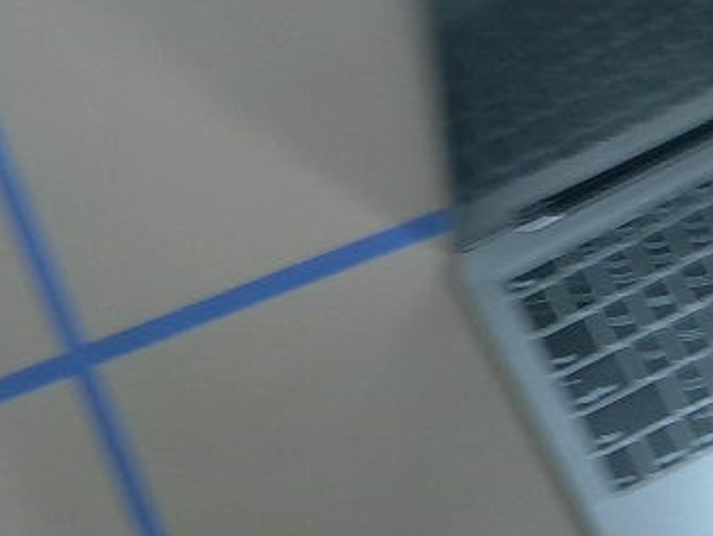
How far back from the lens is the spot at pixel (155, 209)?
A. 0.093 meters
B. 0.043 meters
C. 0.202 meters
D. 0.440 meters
D. 0.440 meters
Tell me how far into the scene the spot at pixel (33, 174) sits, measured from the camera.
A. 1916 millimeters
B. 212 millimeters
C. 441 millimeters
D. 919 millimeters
C. 441 millimeters
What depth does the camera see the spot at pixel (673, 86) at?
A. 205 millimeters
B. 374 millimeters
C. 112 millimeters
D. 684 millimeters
B. 374 millimeters
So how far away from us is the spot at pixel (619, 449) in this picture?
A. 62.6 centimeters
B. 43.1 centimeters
B. 43.1 centimeters
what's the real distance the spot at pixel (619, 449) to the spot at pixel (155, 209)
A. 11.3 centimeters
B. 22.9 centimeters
B. 22.9 centimeters
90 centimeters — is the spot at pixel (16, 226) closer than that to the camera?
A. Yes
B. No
A. Yes
